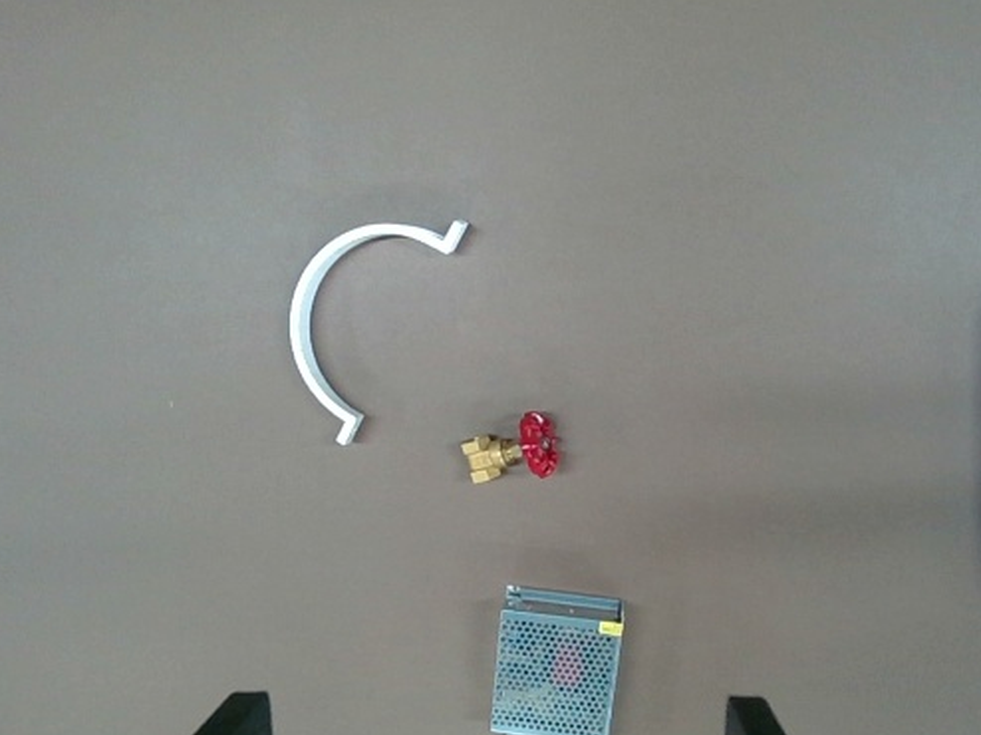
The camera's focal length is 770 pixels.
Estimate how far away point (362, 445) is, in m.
0.64
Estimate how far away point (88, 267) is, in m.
0.63
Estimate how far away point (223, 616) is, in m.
0.68
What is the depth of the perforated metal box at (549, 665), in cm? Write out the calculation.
True size ≈ 9.8 cm
Endpoints: (498, 659), (616, 673)
Size in pixels = √((616 − 498)² + (673 − 659)²) = 119 px
Distance = focal length × true size / size in pixels = 770 × 9.8 / 119 = 63.4 cm
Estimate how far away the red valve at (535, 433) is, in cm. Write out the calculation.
True size ≈ 5.2 cm
Endpoints: (529, 411), (548, 476)
Size in pixels = √((548 − 529)² + (476 − 411)²) = 68 px
Distance = focal length × true size / size in pixels = 770 × 5.2 / 68 = 58.9 cm
